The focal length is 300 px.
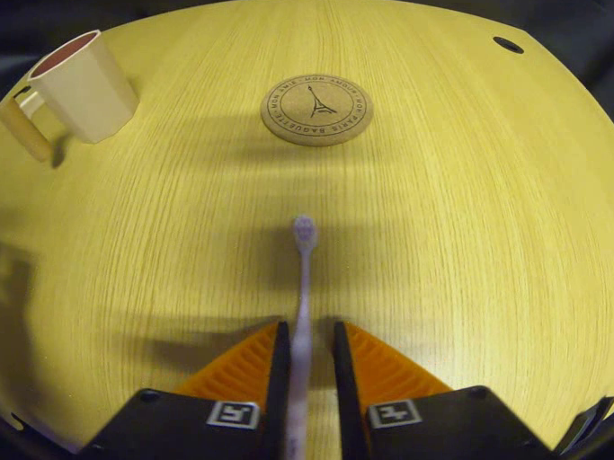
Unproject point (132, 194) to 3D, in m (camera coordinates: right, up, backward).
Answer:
(-0.128, 0.027, -0.183)

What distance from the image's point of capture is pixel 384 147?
0.643ft

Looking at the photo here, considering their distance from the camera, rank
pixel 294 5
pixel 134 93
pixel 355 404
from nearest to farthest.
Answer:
1. pixel 355 404
2. pixel 134 93
3. pixel 294 5

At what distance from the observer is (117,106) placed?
7.52 inches

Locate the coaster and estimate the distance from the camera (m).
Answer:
[316,110], 0.210 m

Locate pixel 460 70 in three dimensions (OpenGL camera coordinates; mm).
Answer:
(173, 194, -239)

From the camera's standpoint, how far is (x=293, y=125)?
203 mm

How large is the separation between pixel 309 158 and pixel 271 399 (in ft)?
0.54

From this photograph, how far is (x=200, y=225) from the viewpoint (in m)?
0.17

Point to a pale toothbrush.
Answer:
(304, 269)

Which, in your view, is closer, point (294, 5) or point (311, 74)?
point (311, 74)

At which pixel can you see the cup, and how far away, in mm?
(83,89), 150 mm

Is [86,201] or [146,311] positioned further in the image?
[86,201]

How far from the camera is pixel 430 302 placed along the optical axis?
0.509ft

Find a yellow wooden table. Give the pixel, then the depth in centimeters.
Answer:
[487,233], 17.0 centimeters

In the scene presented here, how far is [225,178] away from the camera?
0.19m

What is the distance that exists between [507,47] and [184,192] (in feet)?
1.66

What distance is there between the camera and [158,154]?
19.7cm

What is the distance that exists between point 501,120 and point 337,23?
0.789ft

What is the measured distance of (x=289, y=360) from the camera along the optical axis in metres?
0.12

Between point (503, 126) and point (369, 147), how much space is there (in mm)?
147
